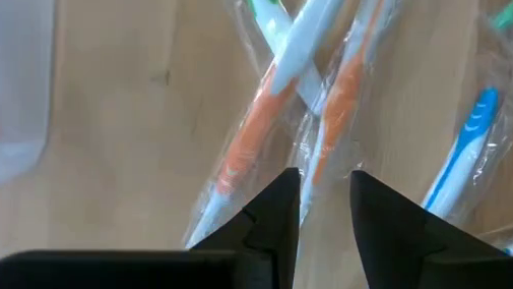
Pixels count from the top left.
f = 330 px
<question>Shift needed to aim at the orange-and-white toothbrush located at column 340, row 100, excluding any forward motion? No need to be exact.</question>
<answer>right by 1 cm, up by 2 cm</answer>
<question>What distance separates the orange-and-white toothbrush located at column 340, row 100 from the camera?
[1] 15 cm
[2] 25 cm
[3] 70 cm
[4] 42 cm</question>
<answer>1</answer>
